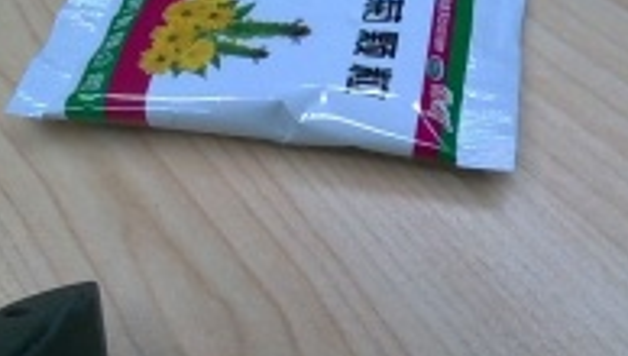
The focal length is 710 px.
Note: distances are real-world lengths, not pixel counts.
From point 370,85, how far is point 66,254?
5.6 cm

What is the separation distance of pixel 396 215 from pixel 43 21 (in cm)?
8.0

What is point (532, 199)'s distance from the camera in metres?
0.113

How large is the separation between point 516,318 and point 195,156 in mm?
59

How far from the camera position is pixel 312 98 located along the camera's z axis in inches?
4.62

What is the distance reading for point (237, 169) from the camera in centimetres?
12.0

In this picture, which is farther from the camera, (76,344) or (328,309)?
(328,309)

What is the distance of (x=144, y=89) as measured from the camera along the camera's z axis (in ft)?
0.399

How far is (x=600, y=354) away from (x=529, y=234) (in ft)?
0.072

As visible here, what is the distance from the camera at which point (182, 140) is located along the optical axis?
0.125 metres

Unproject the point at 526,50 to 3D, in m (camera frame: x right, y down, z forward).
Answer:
(0.040, -0.024, 0.131)

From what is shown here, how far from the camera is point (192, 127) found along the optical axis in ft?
0.398

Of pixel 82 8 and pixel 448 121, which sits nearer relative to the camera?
pixel 448 121

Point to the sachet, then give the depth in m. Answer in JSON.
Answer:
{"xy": [283, 21], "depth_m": 0.128}

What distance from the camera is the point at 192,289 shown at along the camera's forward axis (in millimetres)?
108

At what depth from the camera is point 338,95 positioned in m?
0.117

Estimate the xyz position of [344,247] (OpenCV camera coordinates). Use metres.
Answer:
(0.005, 0.011, 0.111)

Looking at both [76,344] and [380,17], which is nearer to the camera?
[76,344]
